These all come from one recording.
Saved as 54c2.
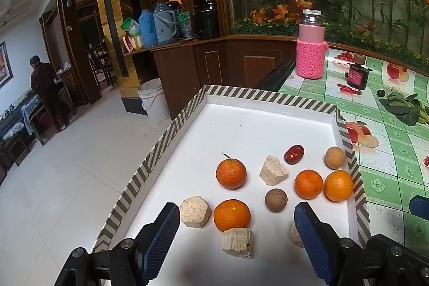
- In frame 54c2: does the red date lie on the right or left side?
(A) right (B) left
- (A)
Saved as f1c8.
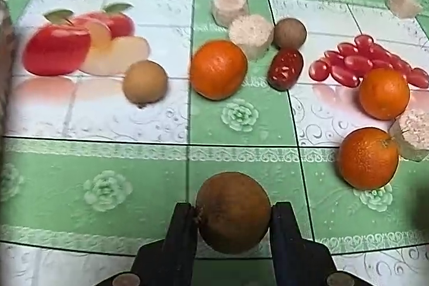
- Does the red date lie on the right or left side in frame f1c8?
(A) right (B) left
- (A)
